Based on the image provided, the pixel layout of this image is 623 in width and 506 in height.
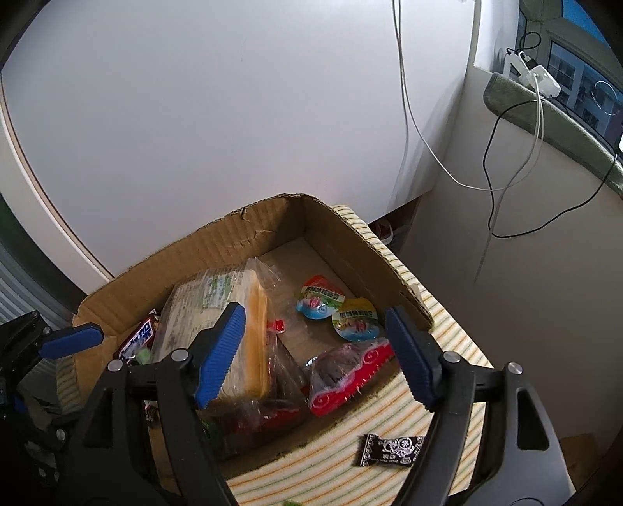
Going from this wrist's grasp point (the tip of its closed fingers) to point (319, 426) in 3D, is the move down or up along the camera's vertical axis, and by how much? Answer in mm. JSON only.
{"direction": "down", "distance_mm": 63}

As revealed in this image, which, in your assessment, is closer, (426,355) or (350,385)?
(426,355)

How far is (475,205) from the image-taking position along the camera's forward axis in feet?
1.372

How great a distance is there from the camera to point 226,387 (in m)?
0.108

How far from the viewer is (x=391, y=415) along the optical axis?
0.146 metres

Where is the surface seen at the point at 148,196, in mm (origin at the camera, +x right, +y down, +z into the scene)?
(-153, -47, 182)

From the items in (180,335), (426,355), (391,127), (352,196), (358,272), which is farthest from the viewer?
(352,196)

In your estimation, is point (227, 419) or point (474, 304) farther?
point (474, 304)

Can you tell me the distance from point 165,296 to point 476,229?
0.562 metres

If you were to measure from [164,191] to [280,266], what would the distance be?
5.29 inches

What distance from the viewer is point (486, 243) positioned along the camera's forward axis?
0.427m

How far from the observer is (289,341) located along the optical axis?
0.183 meters

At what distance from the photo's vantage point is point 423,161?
1.334ft

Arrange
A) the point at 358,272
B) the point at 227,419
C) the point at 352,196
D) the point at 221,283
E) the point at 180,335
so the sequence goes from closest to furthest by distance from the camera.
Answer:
the point at 227,419 → the point at 180,335 → the point at 221,283 → the point at 358,272 → the point at 352,196

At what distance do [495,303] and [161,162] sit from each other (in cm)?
67.0

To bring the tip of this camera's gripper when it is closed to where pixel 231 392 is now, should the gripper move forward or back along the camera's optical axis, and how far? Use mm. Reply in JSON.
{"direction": "back", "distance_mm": 23}

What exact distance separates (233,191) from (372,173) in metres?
0.216

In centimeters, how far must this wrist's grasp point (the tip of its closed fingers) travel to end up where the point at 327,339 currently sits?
6.9

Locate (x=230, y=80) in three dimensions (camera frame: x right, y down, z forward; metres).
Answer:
(-0.069, -0.138, 0.157)

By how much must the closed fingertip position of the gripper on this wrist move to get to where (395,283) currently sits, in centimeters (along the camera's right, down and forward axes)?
(5.5, -1.1, 2.8)

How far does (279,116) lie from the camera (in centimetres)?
20.9

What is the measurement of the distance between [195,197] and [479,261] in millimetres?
565

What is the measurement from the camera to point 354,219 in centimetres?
27.9

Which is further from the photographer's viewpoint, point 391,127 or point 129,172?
point 391,127

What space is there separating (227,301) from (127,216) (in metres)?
0.137

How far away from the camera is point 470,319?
0.533 metres

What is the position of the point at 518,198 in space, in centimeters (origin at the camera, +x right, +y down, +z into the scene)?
(38.2, -8.9, 32.1)
